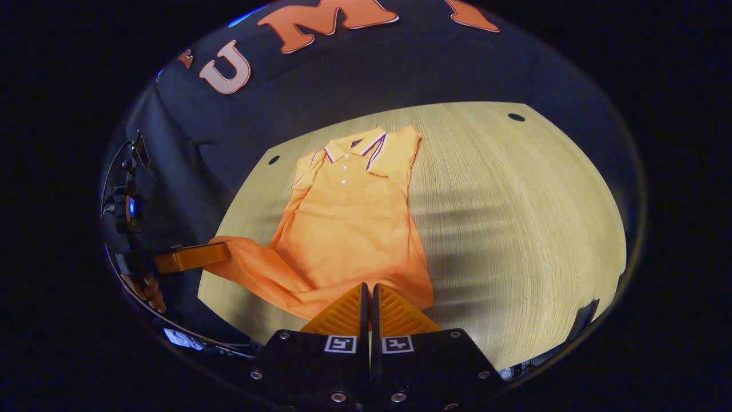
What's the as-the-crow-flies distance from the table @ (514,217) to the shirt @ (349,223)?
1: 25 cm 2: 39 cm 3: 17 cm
1: 25 cm
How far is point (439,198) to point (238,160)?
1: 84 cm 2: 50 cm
1: 84 cm
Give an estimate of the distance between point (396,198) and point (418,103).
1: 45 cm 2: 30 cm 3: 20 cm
1: 45 cm
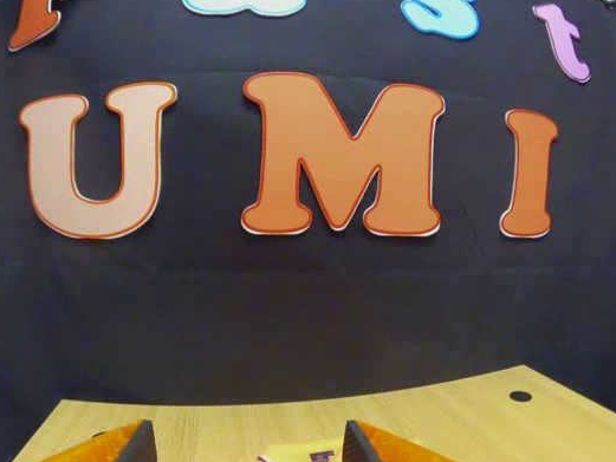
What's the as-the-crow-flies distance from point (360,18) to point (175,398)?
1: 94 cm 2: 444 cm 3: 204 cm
1: 94 cm
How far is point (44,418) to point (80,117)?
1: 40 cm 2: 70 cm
2: 70 cm
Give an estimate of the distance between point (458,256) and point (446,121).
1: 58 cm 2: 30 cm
2: 30 cm
